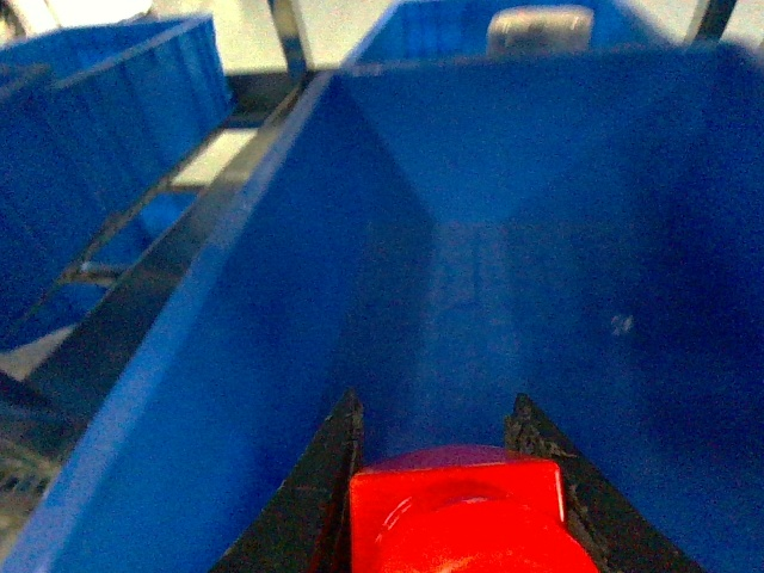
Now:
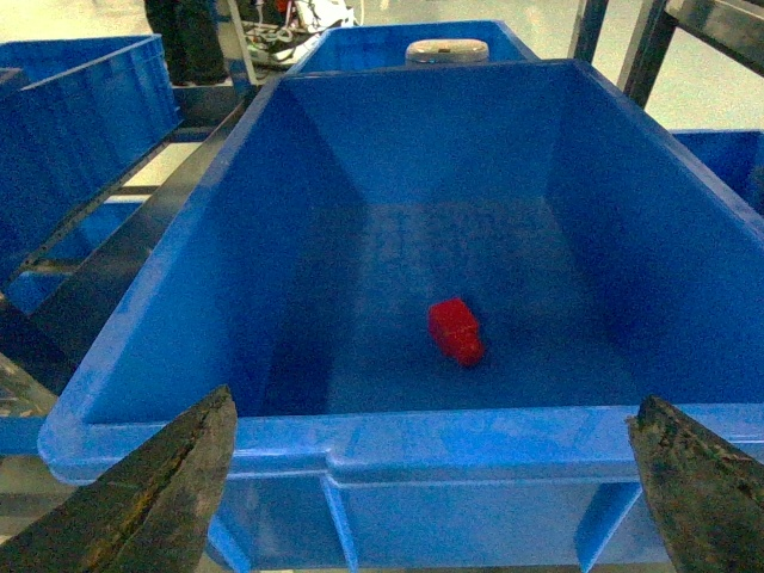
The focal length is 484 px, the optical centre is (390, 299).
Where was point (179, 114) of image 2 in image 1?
[232, 100]
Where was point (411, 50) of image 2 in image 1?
[494, 27]
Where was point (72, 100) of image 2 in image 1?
[110, 96]
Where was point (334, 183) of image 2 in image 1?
[397, 197]
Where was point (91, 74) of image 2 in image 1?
[132, 66]
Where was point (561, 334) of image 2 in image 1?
[698, 439]
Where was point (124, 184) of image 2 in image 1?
[174, 180]
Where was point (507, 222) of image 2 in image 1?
[614, 255]
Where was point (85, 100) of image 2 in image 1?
[125, 94]
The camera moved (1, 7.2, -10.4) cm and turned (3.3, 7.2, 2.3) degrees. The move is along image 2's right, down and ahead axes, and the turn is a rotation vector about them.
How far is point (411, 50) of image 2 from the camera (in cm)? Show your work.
Same point in image 1: (494, 27)
Lens distortion: small
Without the rotation = (494, 27) rotated by (-3.3, -7.2, -2.3) degrees = (420, 64)
Shift in y = 64 - 50 = 14 px
Pixels from centre = 64 - 299 = -235 px
Depth = (focal length * move down - pixels from centre * move ahead) / shift = (484 * 7.2 - (-235) * (-10.4)) / 14 = (3484.8 - 2444) / 14 = 1040.8 / 14 = 74.3 cm
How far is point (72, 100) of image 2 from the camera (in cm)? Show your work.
Same point in image 1: (110, 96)
Lens distortion: small
Without the rotation = (110, 96) rotated by (-3.3, -7.2, -2.3) degrees = (22, 125)
Shift in x = 22 - 72 = -50 px
Pixels from centre = 22 - 390 = -368 px
Depth = (focal length * move right - pixels from centre * move ahead) / shift = (484 * 1 - (-368) * (-10.4)) / (-50) = (484 - 3827.2) / (-50) = -3343.2 / (-50) = 66.9 cm
